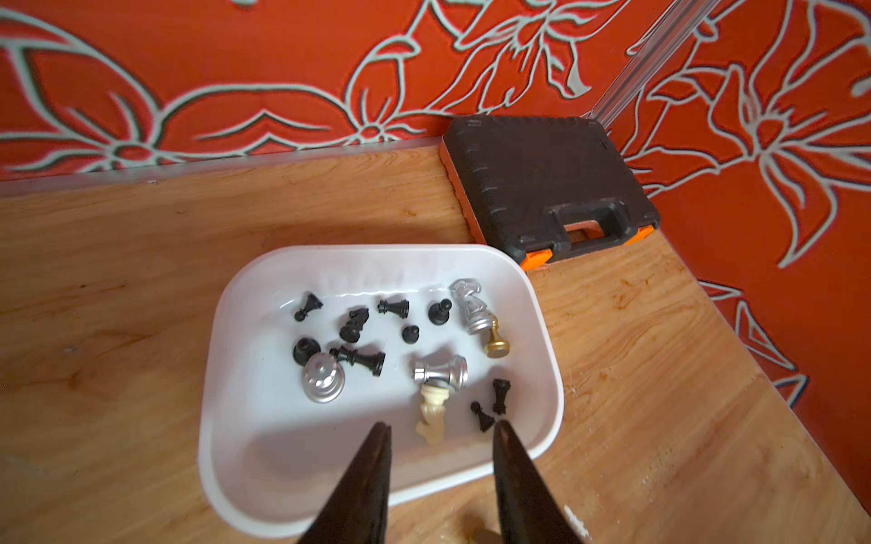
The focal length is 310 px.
Prompt: Sideways direction to move the gripper toward the small black pawn at 313,303?
Response: left

Prompt: Which way in the image, up or down, should the robot move the small black pawn at 313,303 to put it at the dark pawn at 485,420?
Response: down

Prompt: Quick check: is the dark pawn at 485,420 to the right of the end effector?
Response: yes

Prompt: Would a 300 mm advance of the gripper push its fingertips past the spot where they're even with the small black pawn at 313,303?
Response: yes

